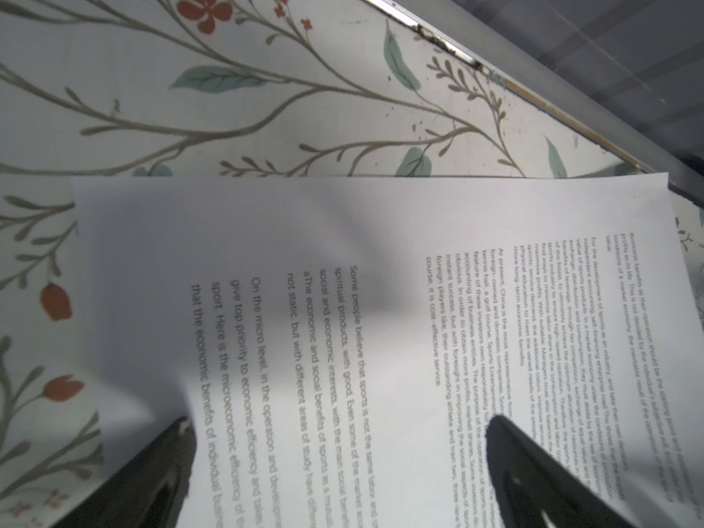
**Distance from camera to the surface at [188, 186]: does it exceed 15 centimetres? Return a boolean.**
false

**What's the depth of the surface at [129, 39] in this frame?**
9.0 centimetres

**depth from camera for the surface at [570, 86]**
20.4 centimetres

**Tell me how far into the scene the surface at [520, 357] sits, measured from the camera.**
16.1 centimetres

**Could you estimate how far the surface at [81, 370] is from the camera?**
8.5 centimetres

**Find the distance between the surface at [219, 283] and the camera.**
10.1 centimetres

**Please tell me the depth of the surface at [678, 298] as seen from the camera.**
22.8 centimetres

